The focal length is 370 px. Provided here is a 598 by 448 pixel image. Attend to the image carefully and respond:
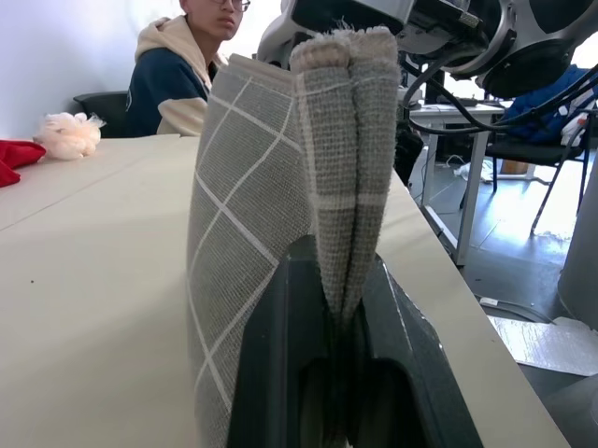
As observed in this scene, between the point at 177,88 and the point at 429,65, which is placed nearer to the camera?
the point at 429,65

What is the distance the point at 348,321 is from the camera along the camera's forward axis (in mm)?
65

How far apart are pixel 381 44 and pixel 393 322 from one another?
49 mm

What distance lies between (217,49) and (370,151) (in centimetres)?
106.7

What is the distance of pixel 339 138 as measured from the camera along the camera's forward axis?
0.208 feet

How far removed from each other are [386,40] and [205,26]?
3.359 ft

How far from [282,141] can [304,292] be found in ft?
0.230

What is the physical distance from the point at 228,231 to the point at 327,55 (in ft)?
0.261

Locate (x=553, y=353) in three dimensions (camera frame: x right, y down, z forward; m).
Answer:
(0.741, 0.372, 1.049)

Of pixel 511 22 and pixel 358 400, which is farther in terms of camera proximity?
pixel 511 22

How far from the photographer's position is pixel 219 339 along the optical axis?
4.43 inches

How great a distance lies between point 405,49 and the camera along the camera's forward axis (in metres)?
0.265

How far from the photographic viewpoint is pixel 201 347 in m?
0.122

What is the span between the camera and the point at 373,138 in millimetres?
63

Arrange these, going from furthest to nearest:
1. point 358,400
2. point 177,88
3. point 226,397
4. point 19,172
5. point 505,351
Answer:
point 177,88 > point 19,172 > point 505,351 > point 226,397 > point 358,400

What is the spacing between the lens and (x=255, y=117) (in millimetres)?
140

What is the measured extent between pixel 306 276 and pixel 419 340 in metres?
0.022

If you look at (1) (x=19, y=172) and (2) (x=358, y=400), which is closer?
(2) (x=358, y=400)

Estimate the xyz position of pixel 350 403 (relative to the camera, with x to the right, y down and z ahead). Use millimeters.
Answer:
(9, 31, 64)

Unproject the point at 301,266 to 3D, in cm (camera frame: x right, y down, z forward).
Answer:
(0.1, 0.8, 7.0)

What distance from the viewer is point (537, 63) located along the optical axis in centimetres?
28.6

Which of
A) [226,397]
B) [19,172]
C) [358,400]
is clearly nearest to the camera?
[358,400]

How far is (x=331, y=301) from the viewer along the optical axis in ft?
0.212
